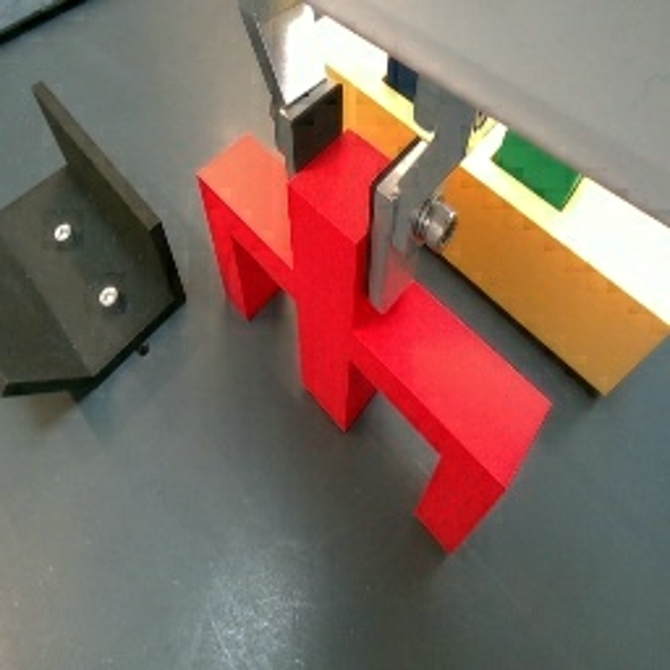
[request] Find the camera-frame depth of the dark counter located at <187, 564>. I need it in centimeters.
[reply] Estimated at 17.8 centimeters.
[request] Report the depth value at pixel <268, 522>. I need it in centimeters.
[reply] 18.6 centimeters.
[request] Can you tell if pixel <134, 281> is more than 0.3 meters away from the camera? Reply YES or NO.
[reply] NO.
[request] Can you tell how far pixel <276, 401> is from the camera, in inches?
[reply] Somewhere near 8.3 inches.
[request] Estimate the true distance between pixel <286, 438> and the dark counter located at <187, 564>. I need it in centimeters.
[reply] Roughly 6.1 centimeters.
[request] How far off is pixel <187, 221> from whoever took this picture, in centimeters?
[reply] Depth: 25.9 centimeters.
